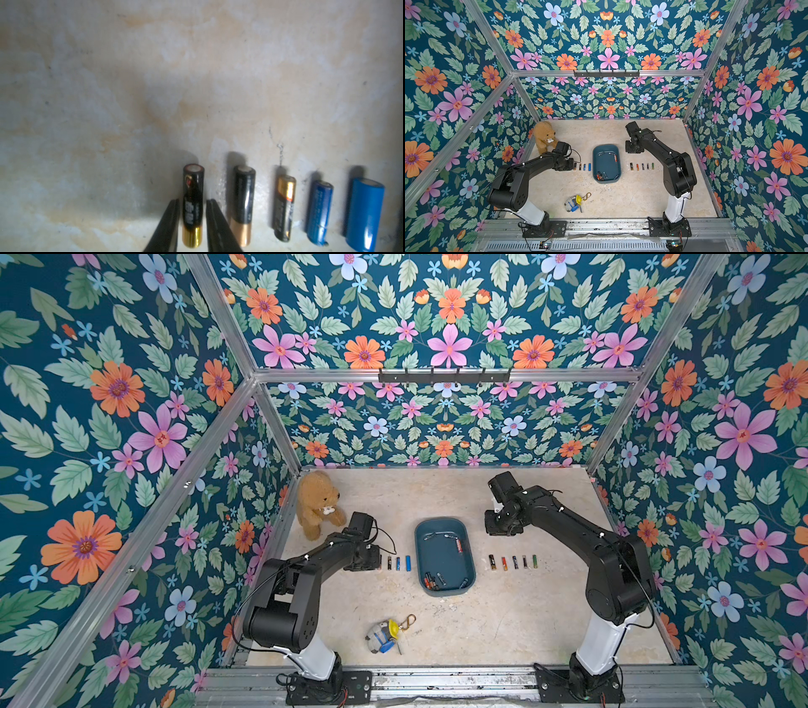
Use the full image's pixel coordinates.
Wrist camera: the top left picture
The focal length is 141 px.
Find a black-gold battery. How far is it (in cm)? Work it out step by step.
Pixel: (193, 181)
Edges: (182, 205), (202, 206)
Size in pixels = √((202 - 182)² + (206 - 205)²) = 20 px
Real size ≈ 1.3 cm
Distance = focal length · real size / size in pixels = 141 · 1.3 / 20 = 9.2 cm
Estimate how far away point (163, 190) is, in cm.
9.9
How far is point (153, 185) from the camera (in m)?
0.098
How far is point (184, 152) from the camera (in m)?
0.096
